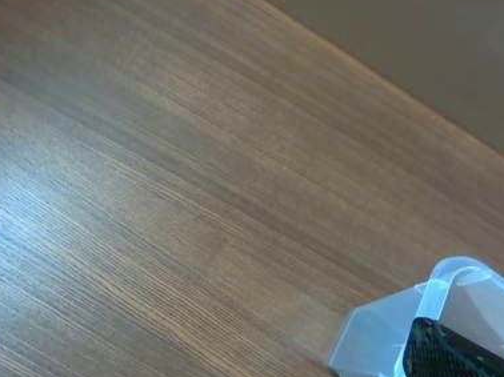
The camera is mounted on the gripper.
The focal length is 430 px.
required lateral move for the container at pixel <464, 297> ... Right
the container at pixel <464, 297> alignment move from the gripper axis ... 188 mm right and 135 mm down
